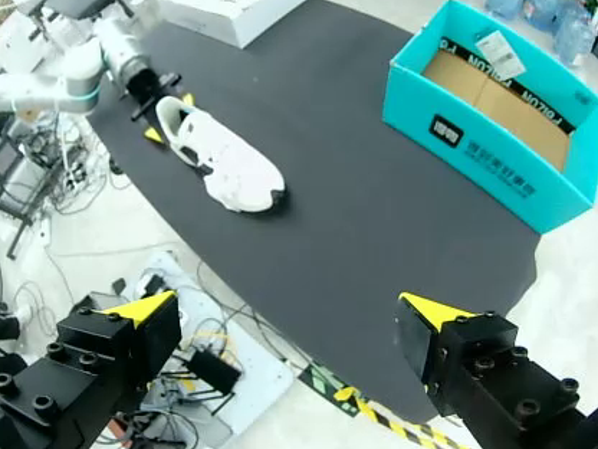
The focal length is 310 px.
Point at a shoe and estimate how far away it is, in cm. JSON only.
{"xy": [245, 182], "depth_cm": 48.2}
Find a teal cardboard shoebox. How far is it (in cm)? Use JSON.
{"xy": [477, 95], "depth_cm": 55.1}
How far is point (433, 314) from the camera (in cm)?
8.8
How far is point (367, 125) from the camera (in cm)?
56.7
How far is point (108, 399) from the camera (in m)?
0.058
